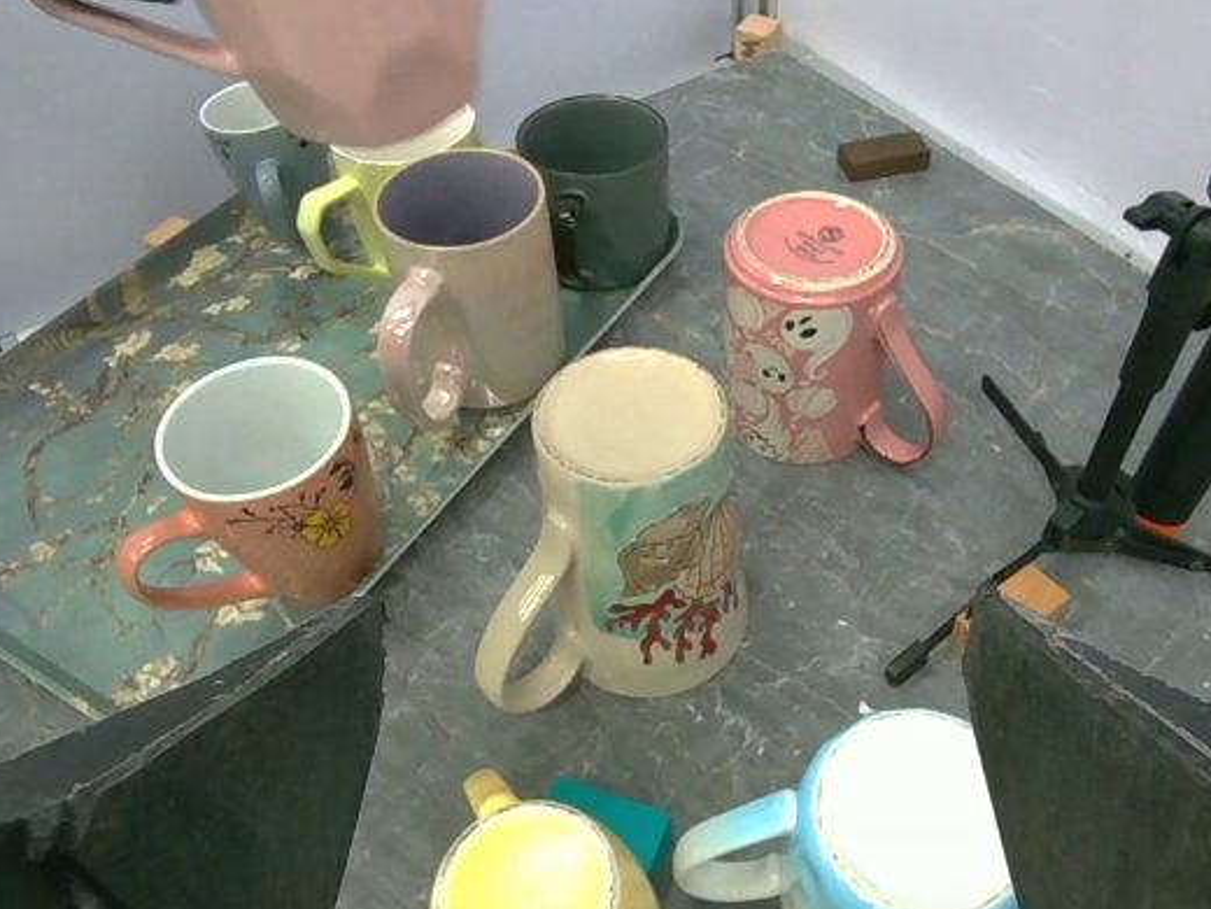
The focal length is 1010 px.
### Trimming the picture from its right side, which would disappear sooner: the tall cream mug near (629, 569) or the blue mug near (883, 872)?
a. the blue mug
b. the tall cream mug
a. the blue mug

### Suppose wrapping paper unrolled sideways across the frame reached the tall cream mug near (629, 569) first and the pink patterned mug near (816, 329) second. Which edge, left or right, did it start at?
a. right
b. left
b. left

### Rebuilding this photo as paper cutout layers, should the blue mug near (883, 872) be placed behind the pink patterned mug near (816, 329)?
a. yes
b. no
b. no

### If the image is split into two equal columns numbered 0 and 1 from the left, which holds the blue mug near (883, 872), column 0 or column 1?
a. column 0
b. column 1
b. column 1

